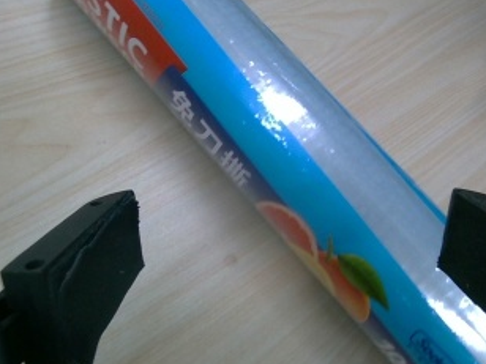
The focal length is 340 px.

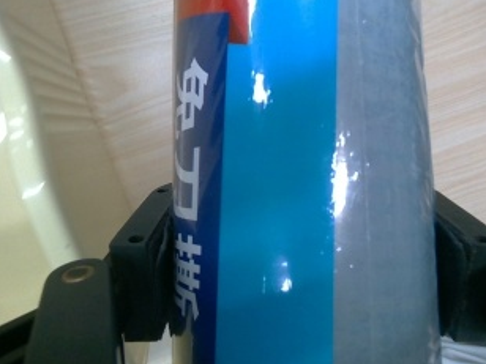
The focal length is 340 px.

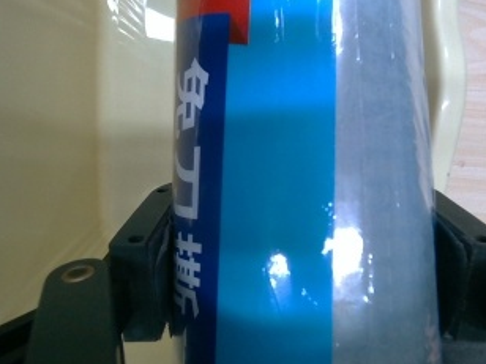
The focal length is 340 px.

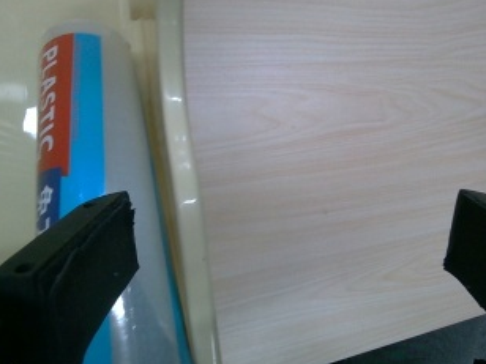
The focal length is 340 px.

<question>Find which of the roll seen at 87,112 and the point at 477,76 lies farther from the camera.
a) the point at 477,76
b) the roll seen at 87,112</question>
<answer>a) the point at 477,76</answer>
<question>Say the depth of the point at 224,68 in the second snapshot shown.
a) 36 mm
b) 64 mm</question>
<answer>b) 64 mm</answer>
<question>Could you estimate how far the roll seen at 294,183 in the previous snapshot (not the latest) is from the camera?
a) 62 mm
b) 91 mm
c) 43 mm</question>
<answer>a) 62 mm</answer>
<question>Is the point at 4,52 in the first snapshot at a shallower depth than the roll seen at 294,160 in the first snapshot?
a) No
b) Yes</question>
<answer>a) No</answer>
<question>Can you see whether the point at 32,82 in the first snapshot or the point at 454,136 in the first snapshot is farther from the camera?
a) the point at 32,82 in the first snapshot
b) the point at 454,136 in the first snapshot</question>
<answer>b) the point at 454,136 in the first snapshot</answer>
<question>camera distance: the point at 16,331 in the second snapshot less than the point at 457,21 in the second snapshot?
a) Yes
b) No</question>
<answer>a) Yes</answer>
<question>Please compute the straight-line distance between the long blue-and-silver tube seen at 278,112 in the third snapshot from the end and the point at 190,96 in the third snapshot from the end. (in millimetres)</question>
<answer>19 mm.</answer>
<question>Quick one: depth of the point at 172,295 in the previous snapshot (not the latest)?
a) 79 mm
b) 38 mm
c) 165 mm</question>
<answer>a) 79 mm</answer>
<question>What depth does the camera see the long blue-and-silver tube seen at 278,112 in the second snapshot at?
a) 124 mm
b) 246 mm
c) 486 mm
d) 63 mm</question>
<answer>d) 63 mm</answer>
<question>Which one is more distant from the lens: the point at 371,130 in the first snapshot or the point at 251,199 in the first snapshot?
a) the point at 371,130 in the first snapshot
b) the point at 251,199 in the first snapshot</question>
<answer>a) the point at 371,130 in the first snapshot</answer>
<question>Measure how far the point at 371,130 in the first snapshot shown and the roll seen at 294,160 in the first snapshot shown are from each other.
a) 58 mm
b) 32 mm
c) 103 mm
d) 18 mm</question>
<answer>c) 103 mm</answer>
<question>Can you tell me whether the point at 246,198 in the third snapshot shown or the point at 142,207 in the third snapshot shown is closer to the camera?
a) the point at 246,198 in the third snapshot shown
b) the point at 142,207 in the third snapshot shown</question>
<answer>a) the point at 246,198 in the third snapshot shown</answer>
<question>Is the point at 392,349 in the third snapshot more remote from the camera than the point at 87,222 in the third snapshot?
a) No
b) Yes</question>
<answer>a) No</answer>
